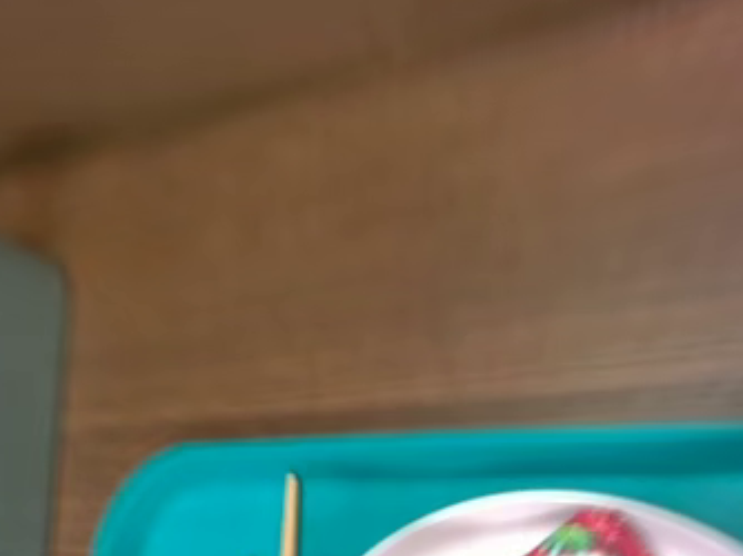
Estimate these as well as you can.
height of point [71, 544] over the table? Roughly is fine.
Approximately 0 centimetres.
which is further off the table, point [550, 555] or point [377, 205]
Point [550, 555].
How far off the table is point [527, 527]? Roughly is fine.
Approximately 2 centimetres.
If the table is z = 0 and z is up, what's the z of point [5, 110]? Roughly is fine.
Approximately 4 centimetres.
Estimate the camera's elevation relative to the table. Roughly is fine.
Approximately 25 centimetres.
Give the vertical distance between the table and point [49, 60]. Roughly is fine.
Approximately 6 centimetres.
